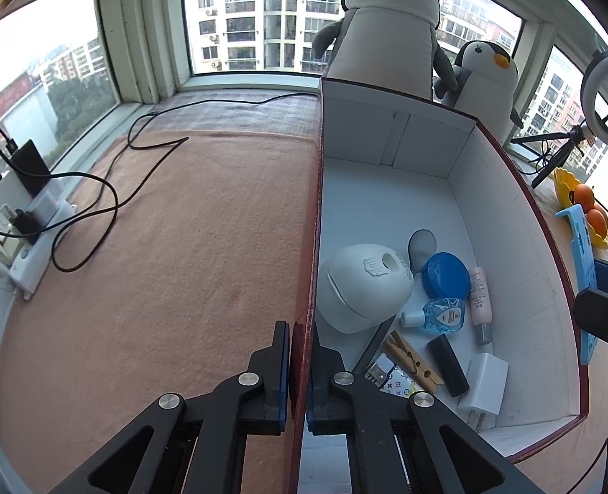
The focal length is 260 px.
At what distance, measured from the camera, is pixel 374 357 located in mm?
172

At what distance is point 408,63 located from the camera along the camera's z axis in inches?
10.44

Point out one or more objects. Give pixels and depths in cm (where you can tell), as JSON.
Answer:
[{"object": "pink tube", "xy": [479, 300], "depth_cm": 18.8}, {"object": "tan cloth", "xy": [175, 256], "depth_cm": 21.1}, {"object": "small clear-blue bottle", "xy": [443, 315]}, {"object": "white charger plug", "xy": [486, 381], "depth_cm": 14.2}, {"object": "round blue tin", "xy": [445, 275], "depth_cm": 20.0}, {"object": "wooden clothespin", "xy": [413, 360], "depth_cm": 16.1}]

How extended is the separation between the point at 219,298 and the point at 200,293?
0.057 ft

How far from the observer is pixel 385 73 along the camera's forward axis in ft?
0.924

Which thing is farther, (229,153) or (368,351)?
(229,153)

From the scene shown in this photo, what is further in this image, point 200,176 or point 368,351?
point 200,176

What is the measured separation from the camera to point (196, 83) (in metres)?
0.417

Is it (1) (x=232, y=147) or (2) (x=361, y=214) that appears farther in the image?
(1) (x=232, y=147)

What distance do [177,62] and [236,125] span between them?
0.245 meters

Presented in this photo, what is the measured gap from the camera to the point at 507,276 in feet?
0.587

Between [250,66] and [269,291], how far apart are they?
0.472 m

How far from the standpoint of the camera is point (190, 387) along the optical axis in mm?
151

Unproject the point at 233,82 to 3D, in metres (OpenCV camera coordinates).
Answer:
(-0.135, -0.326, 0.417)

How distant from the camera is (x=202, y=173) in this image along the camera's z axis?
274 millimetres

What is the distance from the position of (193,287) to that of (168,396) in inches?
5.58

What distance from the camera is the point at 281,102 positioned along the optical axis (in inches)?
15.31

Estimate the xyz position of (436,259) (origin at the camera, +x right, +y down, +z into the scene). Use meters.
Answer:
(0.119, 0.009, 0.208)
